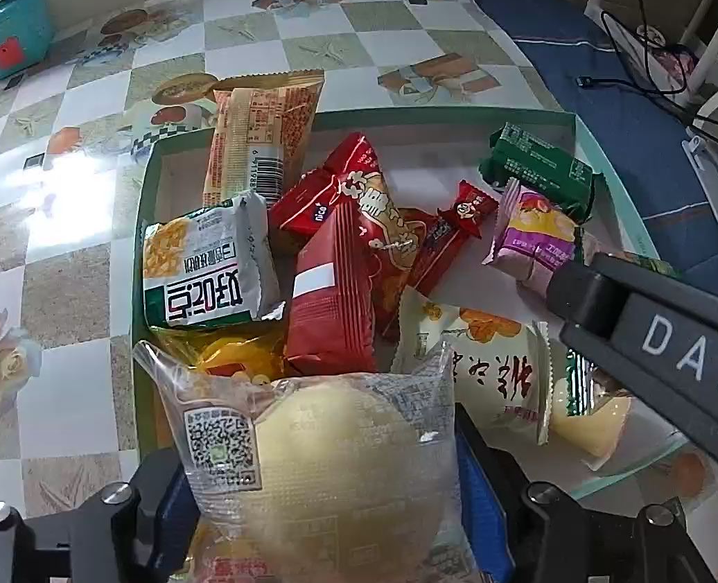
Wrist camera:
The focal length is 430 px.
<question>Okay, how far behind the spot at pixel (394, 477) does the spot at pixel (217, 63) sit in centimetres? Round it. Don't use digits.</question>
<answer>twenty-one centimetres</answer>
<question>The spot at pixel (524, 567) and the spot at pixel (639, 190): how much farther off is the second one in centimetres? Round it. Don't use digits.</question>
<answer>twenty-two centimetres</answer>
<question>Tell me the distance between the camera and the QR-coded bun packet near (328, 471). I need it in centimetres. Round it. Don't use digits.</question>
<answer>nine centimetres</answer>
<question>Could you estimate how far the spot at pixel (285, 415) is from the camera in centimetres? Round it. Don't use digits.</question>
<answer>nine centimetres</answer>
